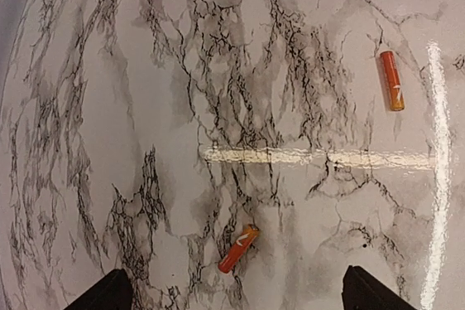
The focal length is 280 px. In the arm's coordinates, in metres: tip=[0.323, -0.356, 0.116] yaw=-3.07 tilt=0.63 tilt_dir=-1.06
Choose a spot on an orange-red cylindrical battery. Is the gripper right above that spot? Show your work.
Orange-red cylindrical battery: at (251, 231)
Where the gripper would land: (281, 233)
Offset right in the picture ≈ -0.022 m
Offset up in the picture ≈ 0.003 m
Picture right, in the arm's axes = (cos(yaw), sin(yaw)) = (cos(-3.07), sin(-3.07)) = (-0.997, -0.072)
Picture up, in the arm's axes = (-sin(yaw), cos(yaw)) = (0.072, -0.997)
Move = offset right × picture right + offset up × picture up = -0.022 × (-0.997, -0.072) + 0.003 × (0.072, -0.997) = (0.022, -0.001) m
Target = tip + move = (0.323, -0.356) + (0.022, -0.001) = (0.345, -0.357) m
Distance to move = √(0.022² + (-0.001)²) = 0.022 m
Lined up (within 0.02 m)? 0.022 ≥ 0.02, so no
